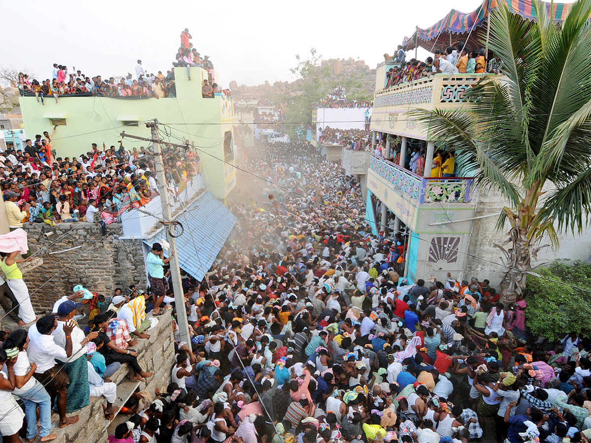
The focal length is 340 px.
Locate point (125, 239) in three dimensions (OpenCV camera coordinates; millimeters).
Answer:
(-4549, 495, 9148)

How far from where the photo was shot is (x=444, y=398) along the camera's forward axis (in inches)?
219

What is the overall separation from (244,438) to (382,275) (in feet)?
21.2

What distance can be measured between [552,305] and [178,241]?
9.65m

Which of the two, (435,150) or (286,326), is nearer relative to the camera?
(286,326)

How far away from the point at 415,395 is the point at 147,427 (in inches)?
158

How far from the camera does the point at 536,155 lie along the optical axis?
6652 millimetres

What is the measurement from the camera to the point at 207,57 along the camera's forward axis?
15.8m

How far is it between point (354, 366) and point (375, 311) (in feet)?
7.31

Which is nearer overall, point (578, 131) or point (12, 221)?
point (578, 131)

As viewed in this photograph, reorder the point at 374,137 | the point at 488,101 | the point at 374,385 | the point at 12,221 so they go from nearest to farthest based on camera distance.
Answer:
1. the point at 374,385
2. the point at 488,101
3. the point at 12,221
4. the point at 374,137

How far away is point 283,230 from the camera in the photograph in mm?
14766

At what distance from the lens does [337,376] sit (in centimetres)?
588

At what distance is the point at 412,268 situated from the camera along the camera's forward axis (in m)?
9.67

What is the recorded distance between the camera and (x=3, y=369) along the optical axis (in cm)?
365

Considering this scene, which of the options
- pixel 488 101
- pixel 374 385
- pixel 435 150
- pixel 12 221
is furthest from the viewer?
pixel 435 150

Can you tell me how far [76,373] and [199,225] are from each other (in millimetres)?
8595

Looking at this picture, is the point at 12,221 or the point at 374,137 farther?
the point at 374,137

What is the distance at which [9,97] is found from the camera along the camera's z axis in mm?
36219

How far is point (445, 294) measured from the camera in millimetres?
7957

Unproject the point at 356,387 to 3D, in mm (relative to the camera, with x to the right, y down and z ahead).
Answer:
(1000, 2702, 5562)

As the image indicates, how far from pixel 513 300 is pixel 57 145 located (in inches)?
734

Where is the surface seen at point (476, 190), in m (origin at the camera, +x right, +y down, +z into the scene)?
(4.69, -0.81, 8.88)
